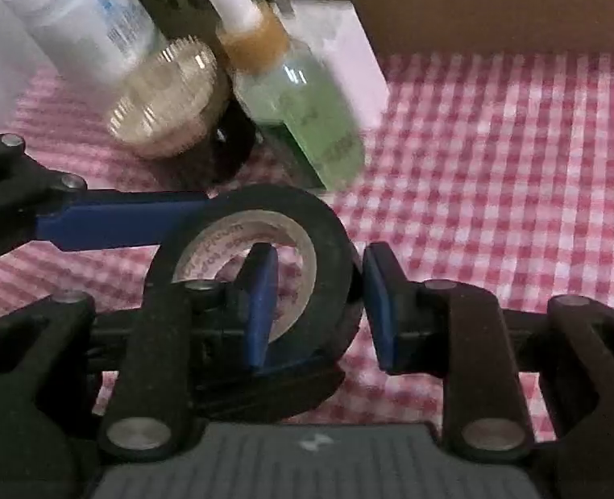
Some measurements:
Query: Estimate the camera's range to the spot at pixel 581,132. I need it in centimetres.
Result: 20.7
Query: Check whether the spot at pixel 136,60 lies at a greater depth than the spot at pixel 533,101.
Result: Yes
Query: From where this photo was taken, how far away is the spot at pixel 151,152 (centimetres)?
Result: 24.7
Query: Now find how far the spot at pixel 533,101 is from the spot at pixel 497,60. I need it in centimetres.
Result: 2.8
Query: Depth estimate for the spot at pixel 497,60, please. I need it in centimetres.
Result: 23.8
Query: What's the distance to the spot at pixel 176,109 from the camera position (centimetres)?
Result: 23.8
